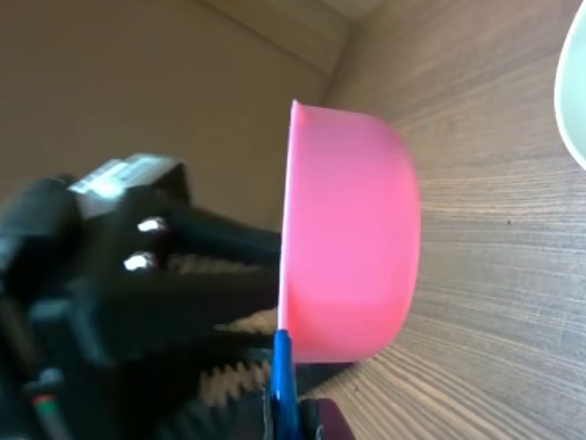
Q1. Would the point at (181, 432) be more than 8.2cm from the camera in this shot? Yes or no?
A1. yes

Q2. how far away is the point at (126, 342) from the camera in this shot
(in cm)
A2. ~13.2cm

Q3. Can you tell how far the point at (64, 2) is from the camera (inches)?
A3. ~31.0in

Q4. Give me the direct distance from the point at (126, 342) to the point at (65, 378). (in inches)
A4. ~0.8in

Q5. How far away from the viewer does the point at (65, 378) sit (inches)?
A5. ~5.3in

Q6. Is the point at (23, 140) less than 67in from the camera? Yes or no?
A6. yes

